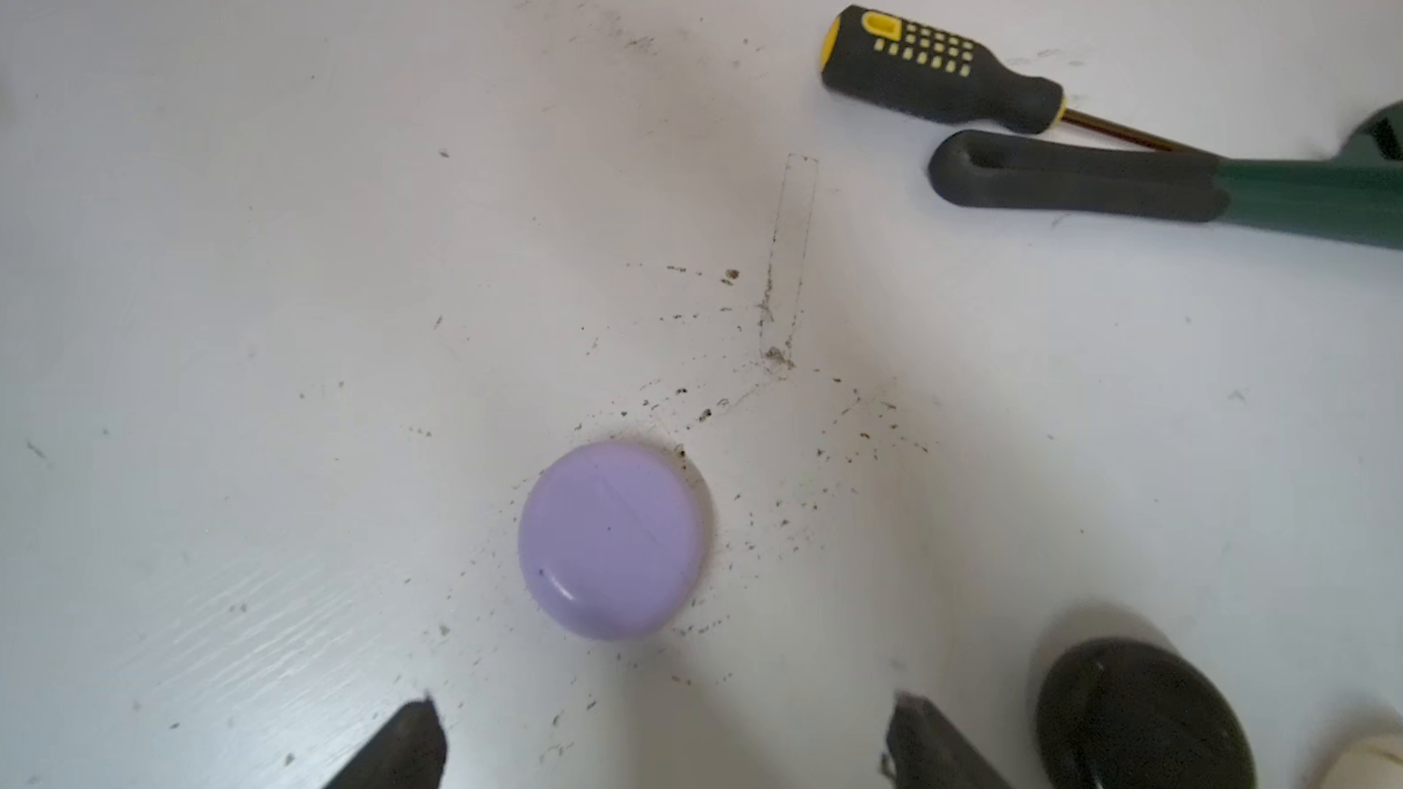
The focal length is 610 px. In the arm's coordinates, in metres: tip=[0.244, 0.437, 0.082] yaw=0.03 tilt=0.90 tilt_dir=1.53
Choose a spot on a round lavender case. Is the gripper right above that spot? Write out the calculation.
Round lavender case: at (614, 538)
Where the gripper would land: (633, 716)
Error right in the picture ≈ -0.007 m
Error up in the picture ≈ 0.039 m
Picture right, in the arm's axes = (cos(yaw), sin(yaw)) = (cos(0.03), sin(0.03)) = (1.000, 0.030)
Picture up, in the arm's axes = (-sin(yaw), cos(yaw)) = (-0.030, 1.000)
Move = error right · picture right + error up · picture up = -0.007 · (1.000, 0.030) + 0.039 · (-0.030, 1.000) = (-0.008, 0.039) m
Goal = tip + move = (0.244, 0.437) + (-0.008, 0.039) = (0.236, 0.476) m
Length of the move = √((-0.008)² + 0.039²) = 0.040 m
Lined up (within 0.02 m)? 0.040 ≥ 0.02, so no
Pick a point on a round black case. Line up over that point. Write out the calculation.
Round black case: at (1141, 756)
Where the gripper would land: (633, 716)
Error right in the picture ≈ 0.123 m
Error up in the picture ≈ -0.009 m
Picture right, in the arm's axes = (cos(yaw), sin(yaw)) = (cos(0.03), sin(0.03)) = (1.000, 0.030)
Picture up, in the arm's axes = (-sin(yaw), cos(yaw)) = (-0.030, 1.000)
Move = error right · picture right + error up · picture up = 0.123 · (1.000, 0.030) + (-0.009) · (-0.030, 1.000) = (0.123, -0.005) m
Goal = tip + move = (0.244, 0.437) + (0.123, -0.005) = (0.367, 0.432) m
Length of the move = √(0.123² + (-0.005)²) = 0.123 m
Lined up before the move (within 0.02 m)? 0.123 ≥ 0.02, so no
